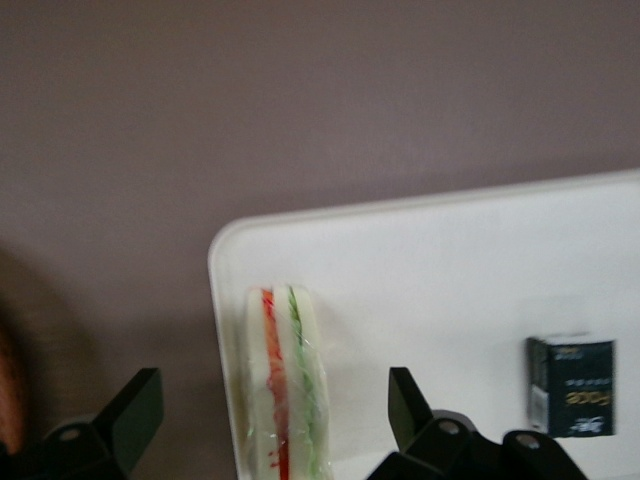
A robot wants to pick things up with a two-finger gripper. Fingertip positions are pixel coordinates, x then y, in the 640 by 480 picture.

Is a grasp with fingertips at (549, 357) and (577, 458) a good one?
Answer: No

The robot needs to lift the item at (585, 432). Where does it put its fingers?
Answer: [[542, 328], [548, 435]]

